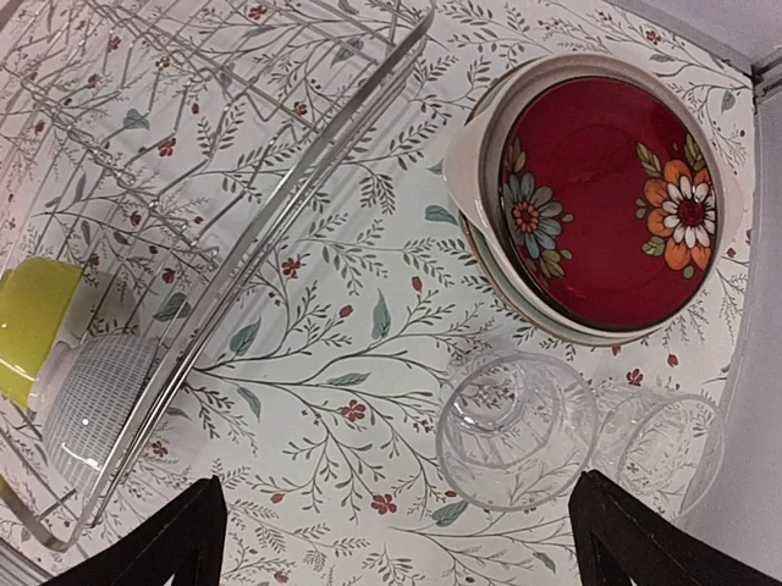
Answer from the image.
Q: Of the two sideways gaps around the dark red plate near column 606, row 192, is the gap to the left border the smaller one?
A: No.
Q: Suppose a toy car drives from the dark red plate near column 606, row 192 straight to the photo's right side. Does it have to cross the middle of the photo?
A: No.
